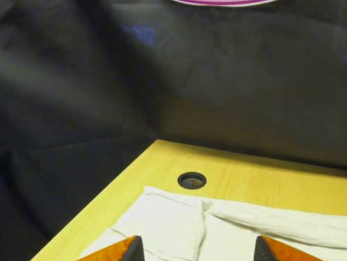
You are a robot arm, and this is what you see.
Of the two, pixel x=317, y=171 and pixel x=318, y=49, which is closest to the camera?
Pixel x=318, y=49.
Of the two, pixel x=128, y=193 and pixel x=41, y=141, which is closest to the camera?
Pixel x=128, y=193.
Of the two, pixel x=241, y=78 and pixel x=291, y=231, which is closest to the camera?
Pixel x=291, y=231.
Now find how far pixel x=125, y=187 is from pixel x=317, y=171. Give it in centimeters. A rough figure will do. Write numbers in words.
Thirty-nine centimetres.
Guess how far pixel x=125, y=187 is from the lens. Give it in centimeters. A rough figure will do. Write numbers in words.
Forty centimetres.
